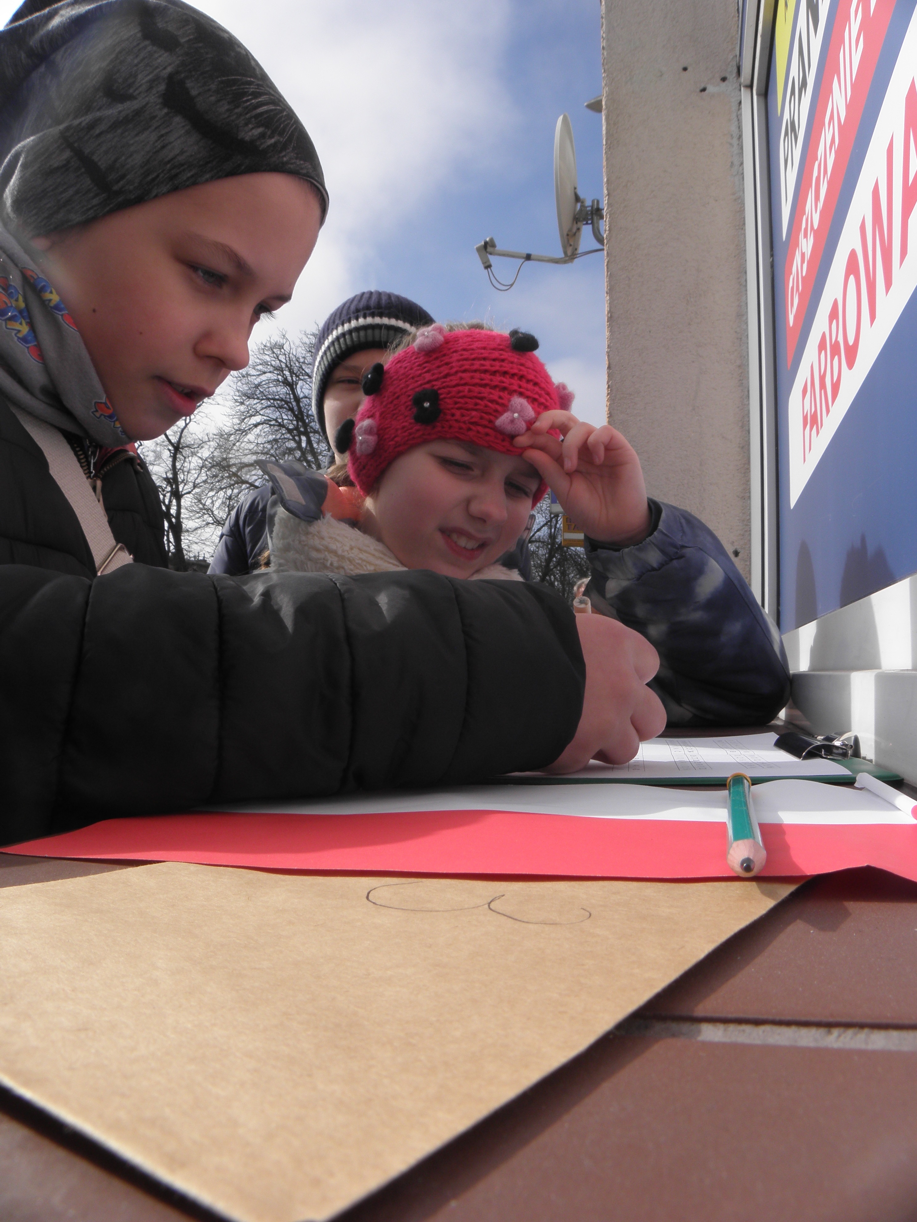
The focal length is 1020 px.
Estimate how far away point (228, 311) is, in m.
0.741
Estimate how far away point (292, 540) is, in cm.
86.2
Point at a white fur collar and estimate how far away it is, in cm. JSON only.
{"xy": [341, 550], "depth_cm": 86.6}
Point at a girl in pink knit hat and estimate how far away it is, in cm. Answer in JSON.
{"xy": [453, 463], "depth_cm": 91.1}
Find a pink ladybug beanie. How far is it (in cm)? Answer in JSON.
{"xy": [448, 398], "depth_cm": 88.9}
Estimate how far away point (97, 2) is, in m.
0.714
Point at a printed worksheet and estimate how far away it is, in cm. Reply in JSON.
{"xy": [706, 763], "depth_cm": 58.2}
